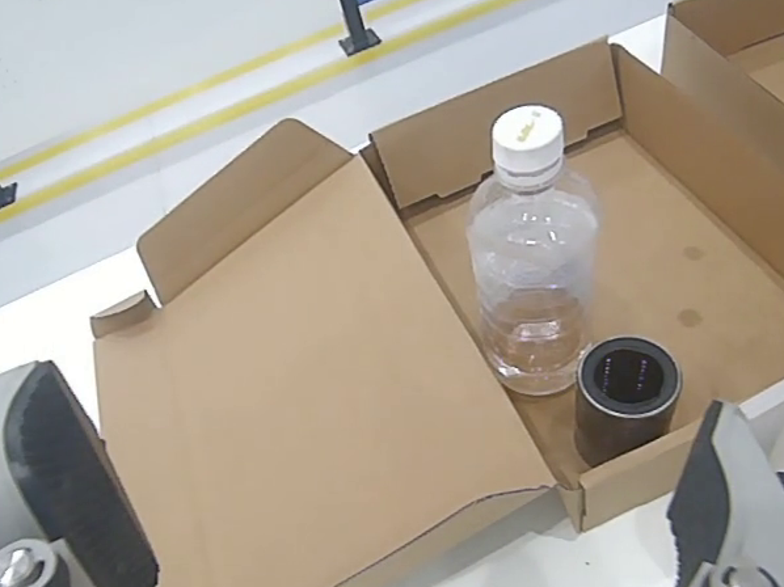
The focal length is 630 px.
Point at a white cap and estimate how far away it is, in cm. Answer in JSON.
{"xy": [530, 143], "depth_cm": 26.1}
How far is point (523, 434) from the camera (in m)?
0.316
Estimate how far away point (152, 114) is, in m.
2.300
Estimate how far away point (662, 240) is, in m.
0.445
